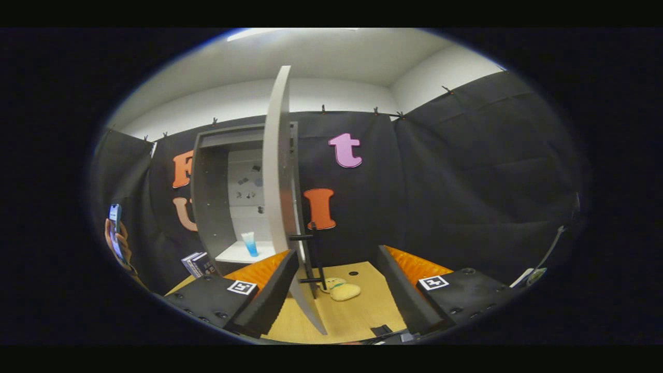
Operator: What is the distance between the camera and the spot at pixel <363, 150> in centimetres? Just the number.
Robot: 100.0
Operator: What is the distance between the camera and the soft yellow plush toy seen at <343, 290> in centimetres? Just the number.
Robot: 60.6
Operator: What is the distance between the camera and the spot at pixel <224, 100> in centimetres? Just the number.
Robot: 131.9
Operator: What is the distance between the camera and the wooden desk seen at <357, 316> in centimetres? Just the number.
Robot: 47.0
